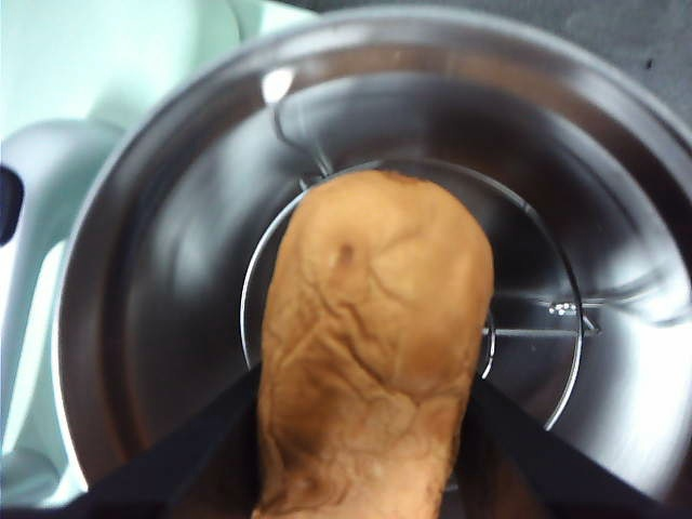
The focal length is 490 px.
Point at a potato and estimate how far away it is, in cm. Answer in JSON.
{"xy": [373, 347], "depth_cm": 8.8}
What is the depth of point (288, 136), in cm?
14.0
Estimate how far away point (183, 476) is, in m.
0.074
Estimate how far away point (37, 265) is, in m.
0.154
